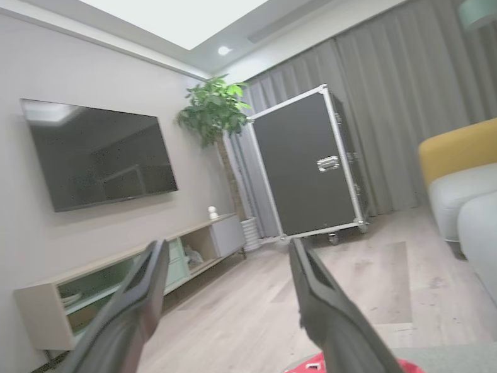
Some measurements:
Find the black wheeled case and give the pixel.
[308, 166]
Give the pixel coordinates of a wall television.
[100, 154]
